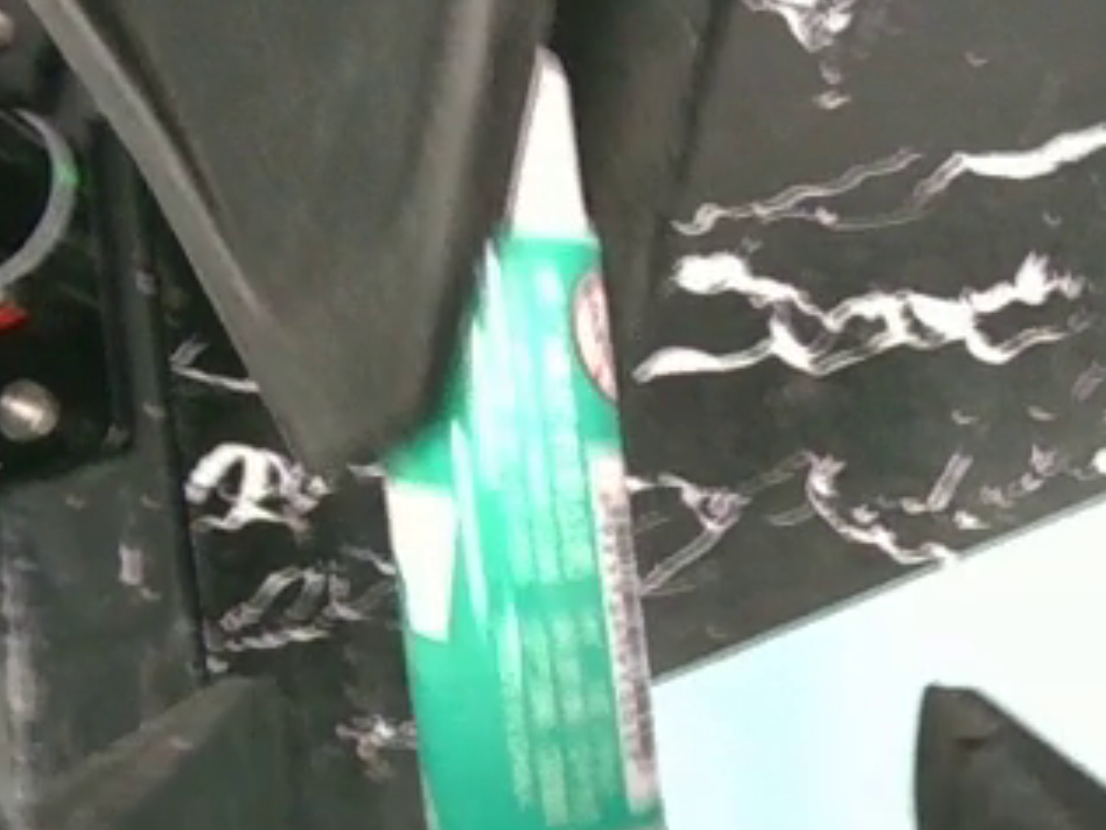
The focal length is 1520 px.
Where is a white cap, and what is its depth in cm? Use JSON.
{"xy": [551, 183], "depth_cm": 11.6}
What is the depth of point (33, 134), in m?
0.514
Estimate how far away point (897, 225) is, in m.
0.447
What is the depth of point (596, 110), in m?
0.125
